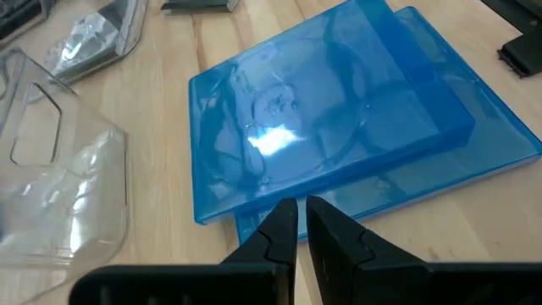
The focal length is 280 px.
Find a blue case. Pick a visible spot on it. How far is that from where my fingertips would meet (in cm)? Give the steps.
Where the fingertips would meet: pixel (298, 203), depth ~ 11.0 cm
Blue case: pixel (328, 104), depth ~ 17.4 cm
Ahead = object depth - fingertip depth = 17.4 - 11.0 = 6.4 cm
Right of the fingertips ~ 2.4 cm
Down from the fingertips ~ -5.1 cm
Total distance = sqrt(ahead**2 + right**2 + down**2) = sqrt(6.4**2 + 2.4**2 + (-5.1)**2) = 8.5 cm
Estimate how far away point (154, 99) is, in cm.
29.1
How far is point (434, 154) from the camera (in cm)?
15.3
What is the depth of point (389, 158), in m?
0.152
